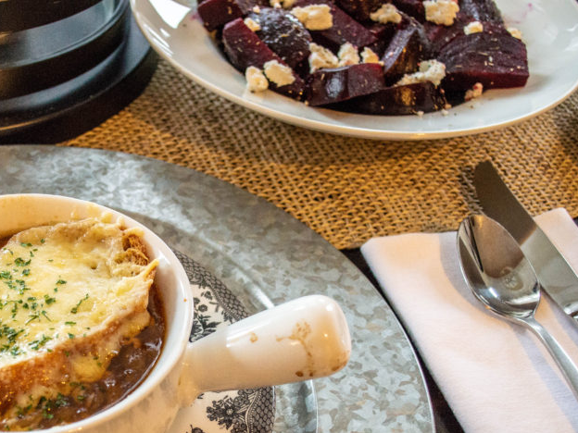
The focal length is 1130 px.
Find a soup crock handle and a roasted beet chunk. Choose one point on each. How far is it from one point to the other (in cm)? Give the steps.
Soup crock handle: pixel (269, 349), depth: about 39.2 cm
Roasted beet chunk: pixel (400, 101), depth: about 58.2 cm
Difference in the image plane: about 14.8 cm
Depth difference = 58.2 - 39.2 = 19.0 cm
Straight-line distance = sqrt(difference in the image plane^2 + depth difference^2) = sqrt(14.8^2 + 19.0^2) = 24.1 cm
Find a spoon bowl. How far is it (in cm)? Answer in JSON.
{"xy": [496, 268], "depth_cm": 53.4}
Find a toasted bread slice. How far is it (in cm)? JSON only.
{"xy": [32, 323], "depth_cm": 41.0}
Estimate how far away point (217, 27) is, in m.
0.631
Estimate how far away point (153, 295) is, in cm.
43.6
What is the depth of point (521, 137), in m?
0.668
